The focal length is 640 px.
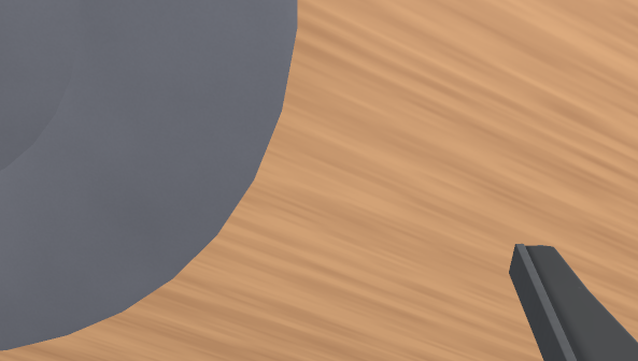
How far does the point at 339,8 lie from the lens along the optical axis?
16.6cm

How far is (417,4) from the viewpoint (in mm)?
165

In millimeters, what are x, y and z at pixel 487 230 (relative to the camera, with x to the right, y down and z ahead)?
(55, 16, 208)

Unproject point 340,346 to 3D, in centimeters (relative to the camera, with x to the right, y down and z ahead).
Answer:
(0.8, 6.2, 24.0)

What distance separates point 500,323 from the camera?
0.232m

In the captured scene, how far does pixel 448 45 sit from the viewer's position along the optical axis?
172mm

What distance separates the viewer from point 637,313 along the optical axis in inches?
8.99

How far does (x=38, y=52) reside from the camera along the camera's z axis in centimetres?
16.9

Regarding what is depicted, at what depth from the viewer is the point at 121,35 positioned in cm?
16.3

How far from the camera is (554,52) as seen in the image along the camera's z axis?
17.3 centimetres

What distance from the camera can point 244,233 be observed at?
0.210 metres

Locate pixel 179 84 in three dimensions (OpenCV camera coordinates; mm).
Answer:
(-37, -25, 166)
